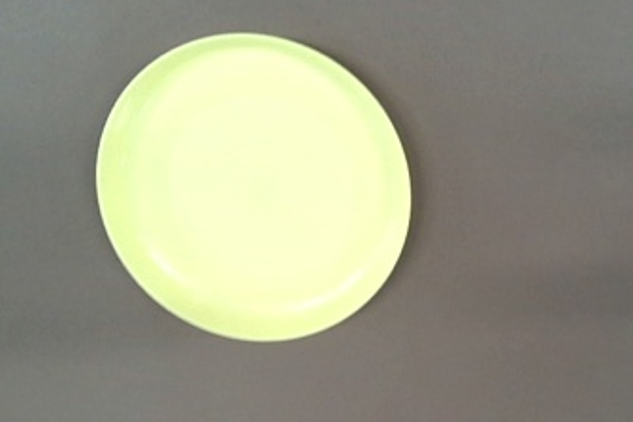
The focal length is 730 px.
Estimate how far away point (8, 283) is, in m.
0.47
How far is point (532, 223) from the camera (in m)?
0.46
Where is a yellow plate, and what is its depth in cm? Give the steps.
Pixel: (253, 178)
Opposite edges: (98, 187), (409, 187)
Span in the image = 409 - 98 = 311 px
True span ≈ 18.5 cm
Depth = focal length · true span / span in the image = 730 · 18.5 / 311 = 43.4 cm
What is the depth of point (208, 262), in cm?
46.3
